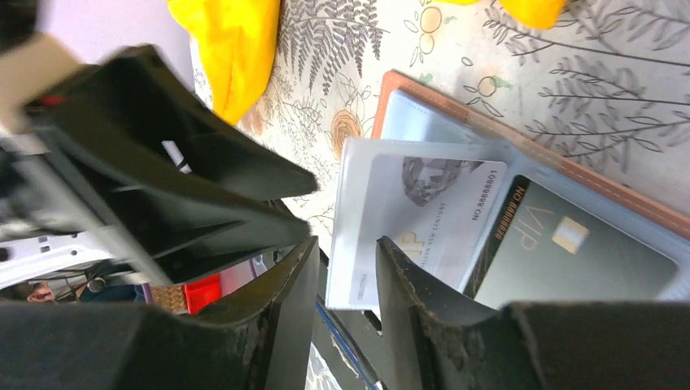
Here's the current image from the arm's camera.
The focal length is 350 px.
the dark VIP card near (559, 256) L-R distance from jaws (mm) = right by 76
